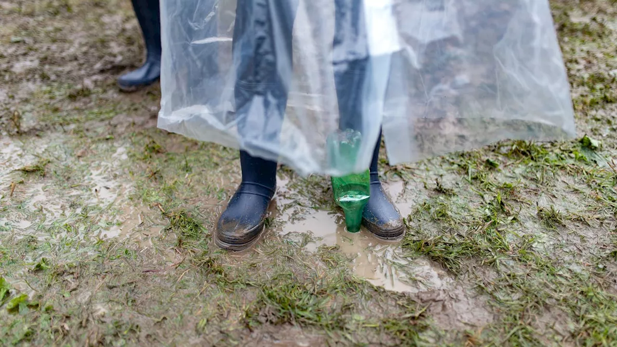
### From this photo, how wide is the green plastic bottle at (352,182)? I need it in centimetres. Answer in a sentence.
The estimated width of the green plastic bottle at (352,182) is 7.2 cm.

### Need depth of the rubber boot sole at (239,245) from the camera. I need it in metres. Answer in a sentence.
In this image, the depth of the rubber boot sole at (239,245) is roughly 1.357 m.

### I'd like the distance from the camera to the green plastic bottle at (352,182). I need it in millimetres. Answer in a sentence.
The distance between the lens and the green plastic bottle at (352,182) is 1326 mm.

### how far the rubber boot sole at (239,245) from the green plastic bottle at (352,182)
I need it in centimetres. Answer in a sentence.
Taking depth into account, the rubber boot sole at (239,245) and the green plastic bottle at (352,182) are 25.4 cm apart.

